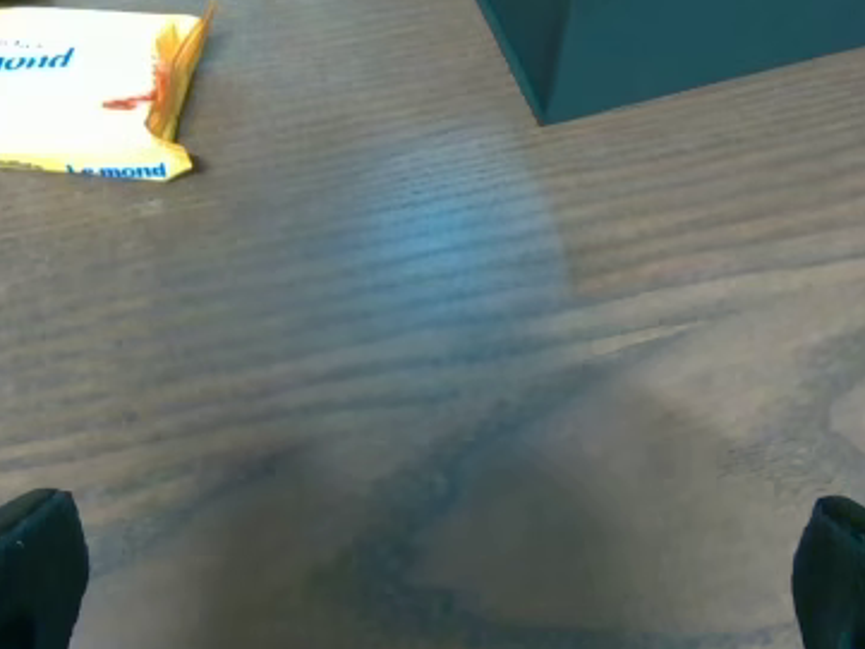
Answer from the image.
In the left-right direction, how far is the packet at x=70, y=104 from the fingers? 10.0 centimeters to the left.
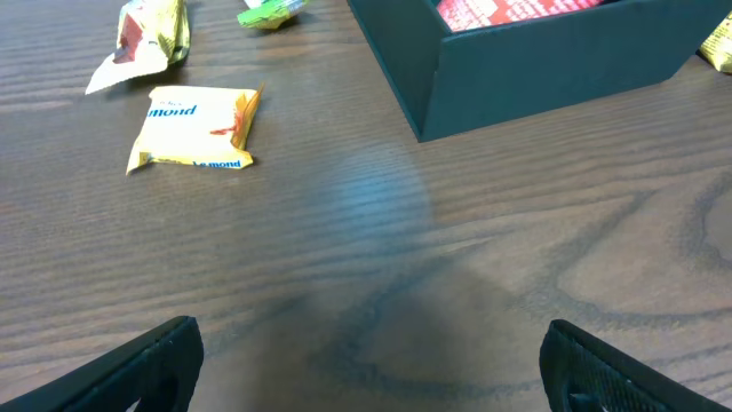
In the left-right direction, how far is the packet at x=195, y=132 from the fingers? 10.0 centimeters to the left.
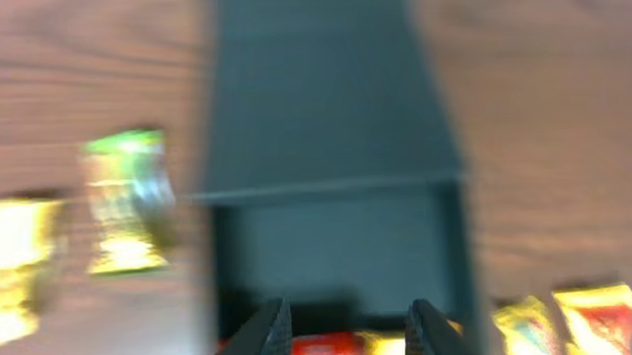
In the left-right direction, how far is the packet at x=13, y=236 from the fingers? 25.9 centimeters to the left.
